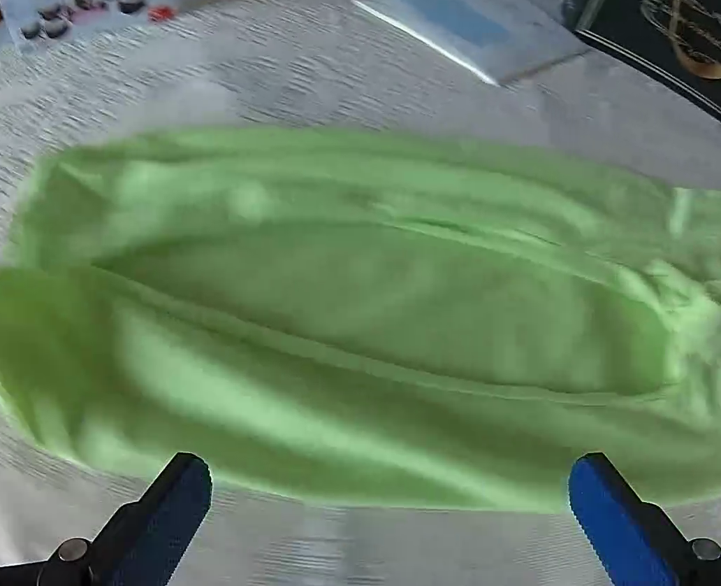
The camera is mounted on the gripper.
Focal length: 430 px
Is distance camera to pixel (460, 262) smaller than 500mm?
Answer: Yes
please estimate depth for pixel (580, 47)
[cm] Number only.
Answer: 35.9
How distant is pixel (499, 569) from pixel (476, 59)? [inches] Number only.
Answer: 13.9
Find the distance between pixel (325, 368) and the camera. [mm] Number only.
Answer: 189
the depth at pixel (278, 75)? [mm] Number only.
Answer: 284
